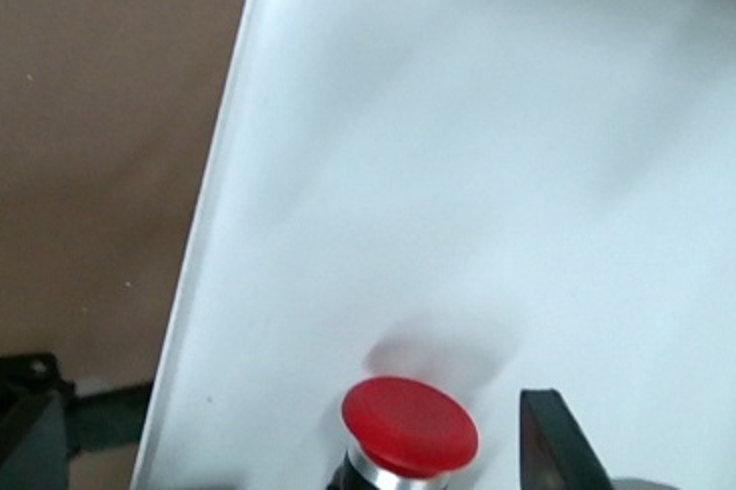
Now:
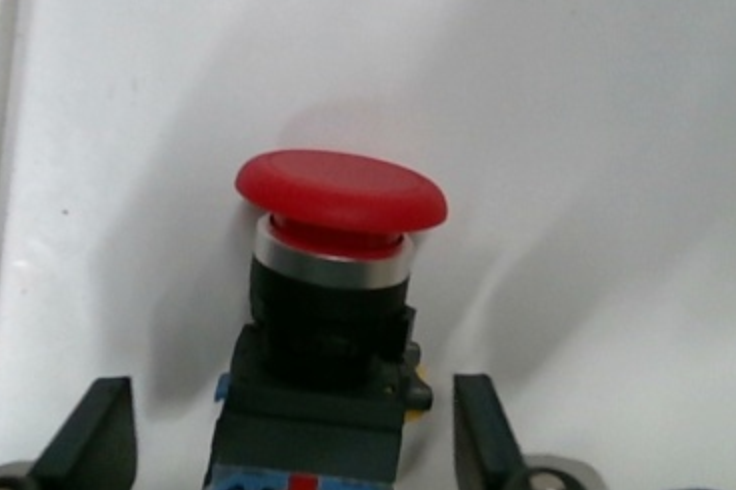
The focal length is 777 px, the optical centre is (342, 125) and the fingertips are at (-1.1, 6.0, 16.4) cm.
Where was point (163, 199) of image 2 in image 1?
[278, 393]
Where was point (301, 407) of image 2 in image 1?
out of view
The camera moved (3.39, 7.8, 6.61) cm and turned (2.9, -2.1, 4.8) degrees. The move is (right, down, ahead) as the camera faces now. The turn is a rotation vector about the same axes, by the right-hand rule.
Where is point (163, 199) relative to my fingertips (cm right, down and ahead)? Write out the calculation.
Same point in image 1: (278, 393)
Lens distortion: small
With the camera's turn undone = (278, 393) rotated by (-2.9, 2.1, -4.8) degrees = (330, 441)
Shift in y = 441 − 199 = 242 px
Pixels from centre = 441 − 125 = 316 px
Depth = (focal length × move down − pixels from centre × move ahead) ÷ shift = (777 × 7.8 − 316 × 6.61) ÷ 242 = (6060.6 − 2088.76) ÷ 242 = 3971.84 ÷ 242 = 16.4 cm
Right of the camera = (x − centre x) × depth ÷ focal length = (163 − 342) × 16.4 ÷ 777 = -3.8 cm
Down from the camera = (y − centre y) × depth ÷ focal length = (199 − 125) × 16.4 ÷ 777 = 1.6 cm
From the fingertips = (right, down, depth) − fingertips = (-3.8, 1.6, 16.4) − (-1.1, 6.0, 16.4) = (-2.7, -4.4, 0.0) cm
Would closing now pinch that exact spot? no
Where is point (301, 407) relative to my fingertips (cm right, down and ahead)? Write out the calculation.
Same point in image 1: out of view, so can't triangulate
Depth by eye ≈ 13.4 cm
Right of the camera = (x − centre x) × depth ÷ focal length = (301 − 342) × 13.4 ÷ 777 = -0.7 cm
Down from the camera = (y − centre y) × depth ÷ focal length = (407 − 125) × 13.4 ÷ 777 = 4.9 cm
From the fingertips = (right, down, depth) − fingertips = (-0.7, 4.9, 13.4) − (-1.1, 6.0, 16.4) = (0.4, -1.1, -3.0) cm
Would closing now pinch that exact spot? maybe
